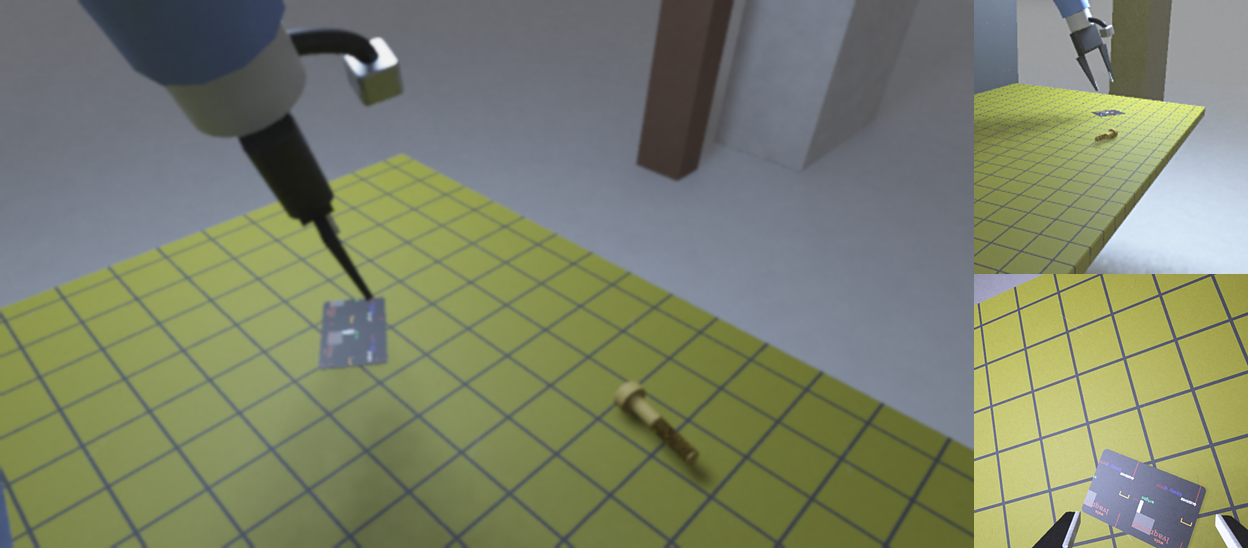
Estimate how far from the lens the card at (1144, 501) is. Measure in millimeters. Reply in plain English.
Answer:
In camera coordinates, the card at (1144, 501) has a depth of 212 mm.
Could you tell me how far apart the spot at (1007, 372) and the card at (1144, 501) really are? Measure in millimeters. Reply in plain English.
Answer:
Straight-line distance, the spot at (1007, 372) to the card at (1144, 501): 179 mm.
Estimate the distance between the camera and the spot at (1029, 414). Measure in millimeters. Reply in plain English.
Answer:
The spot at (1029, 414) is at a depth of 260 mm.
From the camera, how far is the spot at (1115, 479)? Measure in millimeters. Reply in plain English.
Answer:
Relative to the camera, the spot at (1115, 479) sits at a depth of 222 mm.
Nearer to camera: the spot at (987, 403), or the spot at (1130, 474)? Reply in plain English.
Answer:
Of the spot at (1130, 474) and the spot at (987, 403), the one nearer the lens is the spot at (1130, 474).
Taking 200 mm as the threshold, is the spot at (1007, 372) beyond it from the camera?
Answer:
Yes.
